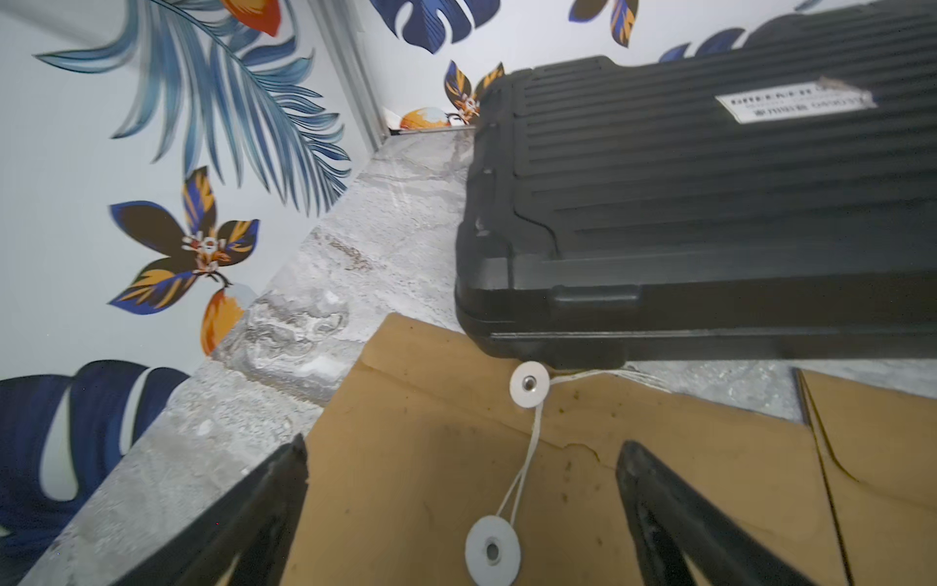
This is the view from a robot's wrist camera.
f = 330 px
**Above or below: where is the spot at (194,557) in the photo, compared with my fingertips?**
Below

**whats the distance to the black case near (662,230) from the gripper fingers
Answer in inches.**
About 4.9in

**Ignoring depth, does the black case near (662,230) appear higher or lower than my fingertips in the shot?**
Higher

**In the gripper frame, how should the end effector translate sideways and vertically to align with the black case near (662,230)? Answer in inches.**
3.5in to the right / 1.5in up

